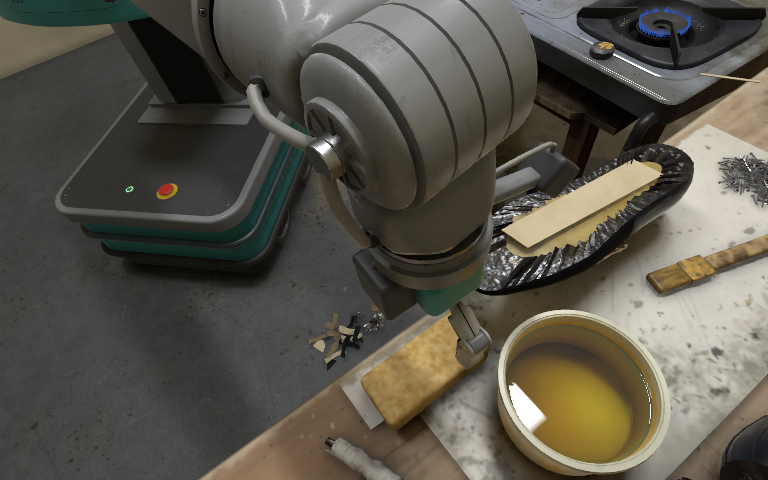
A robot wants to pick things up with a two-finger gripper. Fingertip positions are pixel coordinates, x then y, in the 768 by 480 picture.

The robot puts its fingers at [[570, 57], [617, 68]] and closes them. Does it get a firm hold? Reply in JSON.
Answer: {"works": false, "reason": "misses"}

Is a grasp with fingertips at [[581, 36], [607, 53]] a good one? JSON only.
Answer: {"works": false, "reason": "finger_hits_object"}

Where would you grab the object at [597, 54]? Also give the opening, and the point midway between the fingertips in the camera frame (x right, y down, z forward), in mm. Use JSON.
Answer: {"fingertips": [[578, 47], [624, 58]], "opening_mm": 69, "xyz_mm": [330, -284, 641]}

